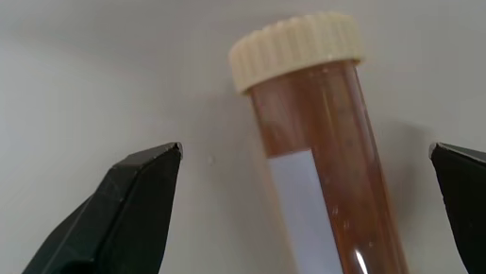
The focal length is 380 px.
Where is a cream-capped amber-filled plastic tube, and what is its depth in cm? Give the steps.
Pixel: (293, 65)
Endpoints: (281, 202), (383, 180)
Apparent size = sqrt((383 - 281)^2 + (202 - 180)^2) = 104 px
Physical size ≈ 2.6 cm
Depth = focal length * physical size / apparent size = 380 * 2.6 / 104 = 9.5 cm
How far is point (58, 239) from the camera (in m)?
0.06
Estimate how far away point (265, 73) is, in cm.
9.4
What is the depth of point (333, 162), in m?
0.09
